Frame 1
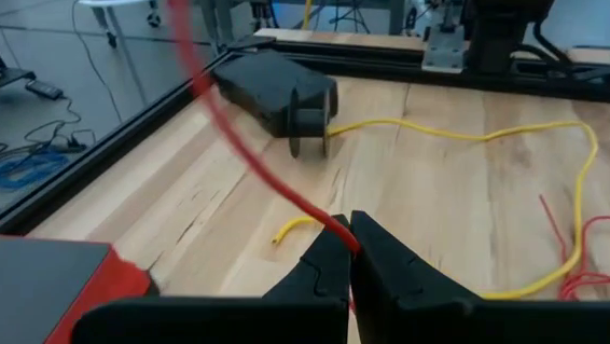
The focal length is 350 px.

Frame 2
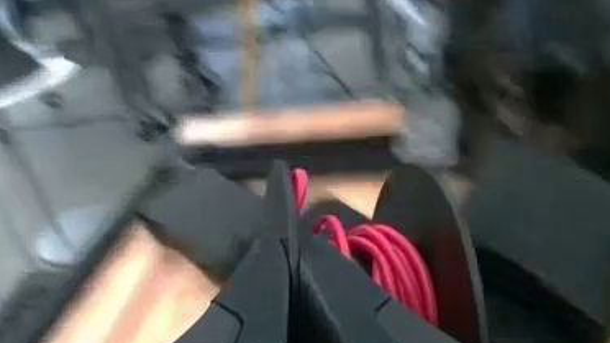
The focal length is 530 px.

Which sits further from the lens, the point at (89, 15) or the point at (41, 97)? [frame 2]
point at (41, 97)
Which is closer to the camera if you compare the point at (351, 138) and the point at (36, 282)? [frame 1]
point at (36, 282)
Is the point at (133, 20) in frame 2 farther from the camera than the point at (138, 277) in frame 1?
yes
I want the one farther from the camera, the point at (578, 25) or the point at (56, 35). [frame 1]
point at (56, 35)
